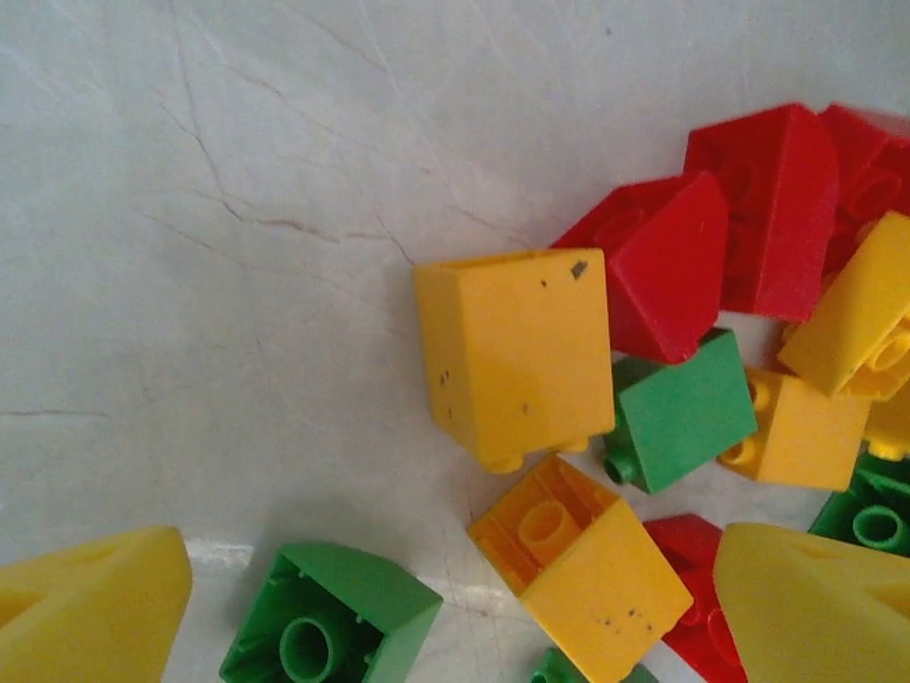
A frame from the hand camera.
> After a left-right mirror of this image, would the red block at x=659, y=231 sit in the right or left half?
left
> Reading the scene left to right like a line of text, which comes first, the green lego at x=687, y=411 or the yellow brick at x=514, y=323?
the yellow brick
> After a pan to centre the red block at x=659, y=231 that goes twice as far as needed, on which side of centre does the red block at x=659, y=231 end up, left or right?
left
> If y increases upward from the bottom of the image, is the y of the red block at x=659, y=231 minus the y of the green lego at x=687, y=411 positive or negative?
positive
> If a robot mixed up left and right and fetched what it thought was the left one of the green lego at x=687, y=411 and the yellow brick at x=514, y=323 in this image, which would it bring, the yellow brick at x=514, y=323 or the green lego at x=687, y=411?
the green lego
